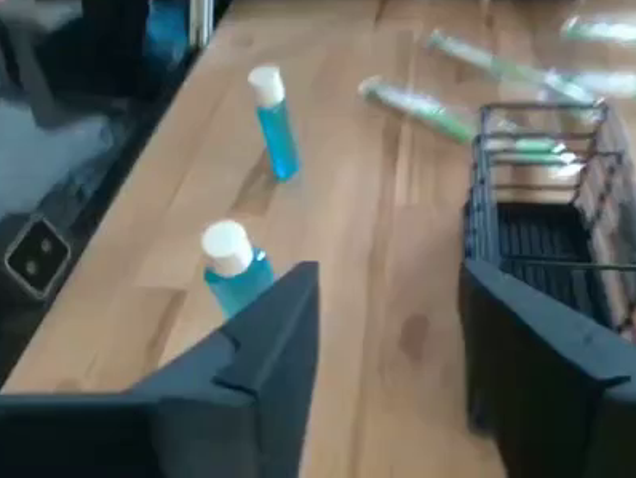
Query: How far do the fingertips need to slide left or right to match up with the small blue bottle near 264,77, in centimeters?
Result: left by 6.9 cm
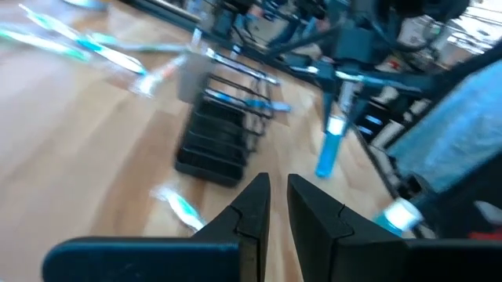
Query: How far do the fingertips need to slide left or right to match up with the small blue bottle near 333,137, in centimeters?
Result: right by 10.4 cm
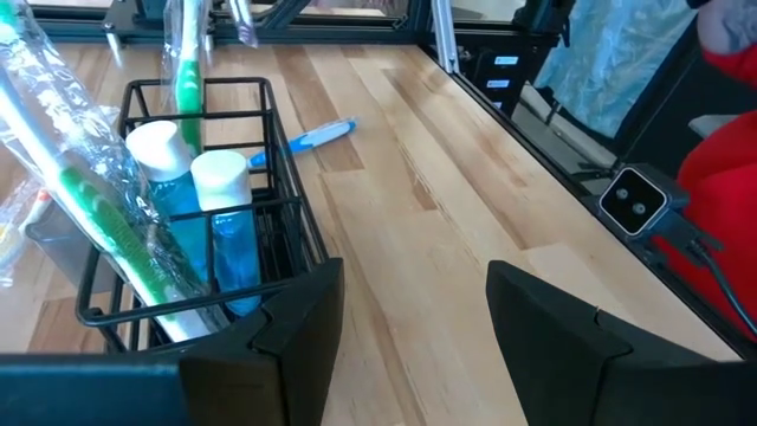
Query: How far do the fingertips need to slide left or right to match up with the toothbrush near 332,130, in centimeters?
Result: left by 5.8 cm
